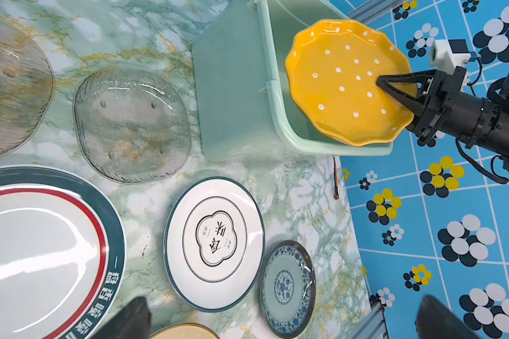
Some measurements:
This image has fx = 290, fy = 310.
Starting at the middle of the photo, does the path to the yellow white-dotted scalloped plate seen at x=339, y=55 head away from or towards the right border? -> Towards
Which way, right or left, is the correct direction to pan the camera to centre the yellow white-dotted scalloped plate seen at x=339, y=55? -> Right
